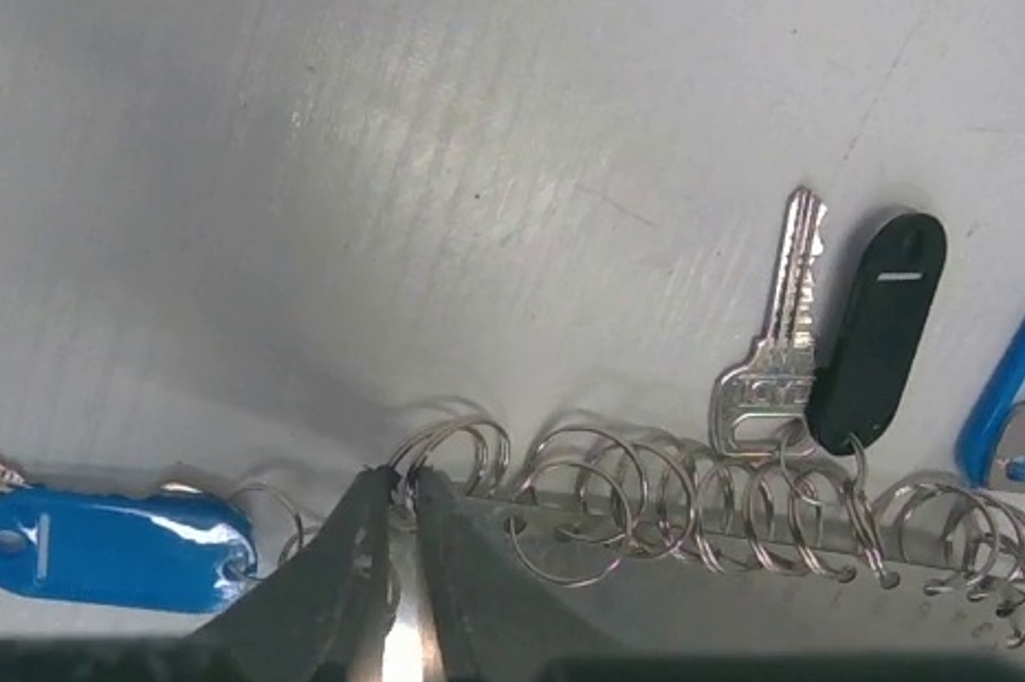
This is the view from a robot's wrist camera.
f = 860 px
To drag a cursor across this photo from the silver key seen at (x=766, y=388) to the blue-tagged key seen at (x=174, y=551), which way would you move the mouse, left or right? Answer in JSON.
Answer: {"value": "left"}
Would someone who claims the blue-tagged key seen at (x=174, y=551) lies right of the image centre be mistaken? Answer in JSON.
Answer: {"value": "yes"}
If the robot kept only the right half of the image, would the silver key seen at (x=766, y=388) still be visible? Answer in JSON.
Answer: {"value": "yes"}
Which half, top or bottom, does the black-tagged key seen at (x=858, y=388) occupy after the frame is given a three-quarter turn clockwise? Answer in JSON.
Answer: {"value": "top"}
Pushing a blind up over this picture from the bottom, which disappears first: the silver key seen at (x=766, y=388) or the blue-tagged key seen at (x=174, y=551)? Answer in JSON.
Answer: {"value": "the blue-tagged key"}
